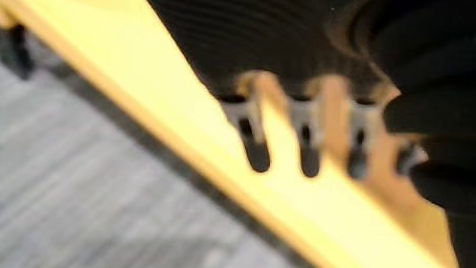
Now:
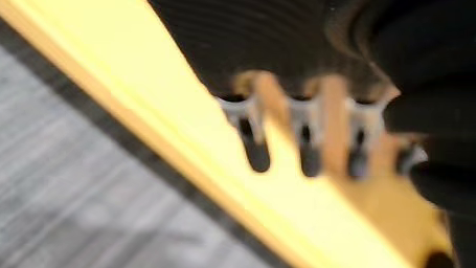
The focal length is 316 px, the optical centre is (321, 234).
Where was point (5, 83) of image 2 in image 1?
[97, 140]
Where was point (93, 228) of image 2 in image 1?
[173, 264]
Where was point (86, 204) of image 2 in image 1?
[166, 242]
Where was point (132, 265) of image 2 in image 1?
out of view
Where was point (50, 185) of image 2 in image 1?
[137, 228]
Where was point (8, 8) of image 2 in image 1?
[103, 81]
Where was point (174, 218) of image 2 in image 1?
[238, 249]
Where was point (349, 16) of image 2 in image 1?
on the gripper
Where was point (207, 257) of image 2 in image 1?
out of view
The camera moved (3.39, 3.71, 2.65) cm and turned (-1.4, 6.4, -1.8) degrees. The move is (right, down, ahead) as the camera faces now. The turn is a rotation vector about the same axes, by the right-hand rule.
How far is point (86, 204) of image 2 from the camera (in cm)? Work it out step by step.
Match in image 1: (166, 242)
Lens distortion: small
Without the rotation = (166, 242) rotated by (1.4, -6.4, 1.8) degrees = (119, 229)
Shift in x = 119 - 86 = 33 px
Pixels from centre = 119 - 321 = -202 px
Depth = (focal length × move right - pixels from centre × move ahead) / shift = (316 × 3.39 - (-202) × 2.65) / 33 = (1071.24 - (-535.3)) / 33 = 1606.54 / 33 = 48.7 cm
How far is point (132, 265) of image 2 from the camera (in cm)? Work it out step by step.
Match in image 1: out of view, so can't triangulate
Estimated depth ≈ 49.4 cm
